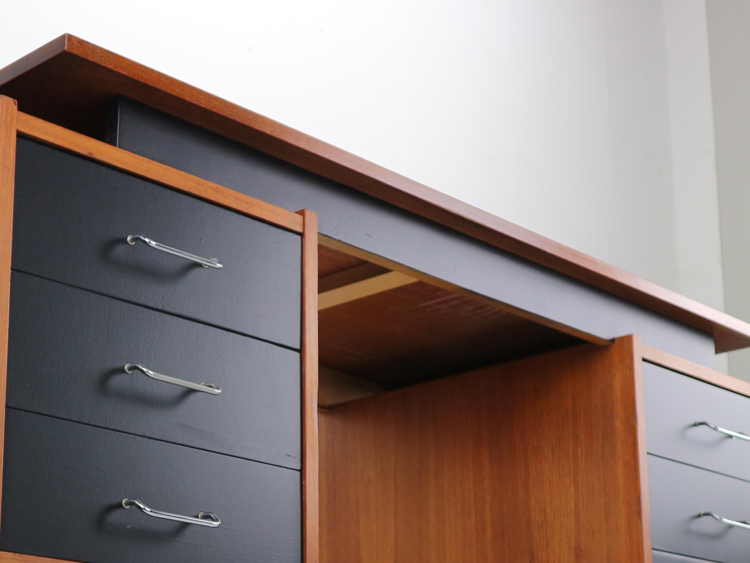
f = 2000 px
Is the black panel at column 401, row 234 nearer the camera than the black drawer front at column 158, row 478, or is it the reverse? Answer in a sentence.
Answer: The black drawer front is in front.
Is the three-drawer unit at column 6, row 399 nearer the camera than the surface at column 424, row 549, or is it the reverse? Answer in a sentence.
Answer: The three-drawer unit at column 6, row 399 is in front.
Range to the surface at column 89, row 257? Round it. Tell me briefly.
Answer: Roughly 1.7 meters from the viewpoint.
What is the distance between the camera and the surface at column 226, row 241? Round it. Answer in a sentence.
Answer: It's about 1.8 meters away.
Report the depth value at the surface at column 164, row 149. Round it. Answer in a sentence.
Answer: It's about 1.8 meters away.
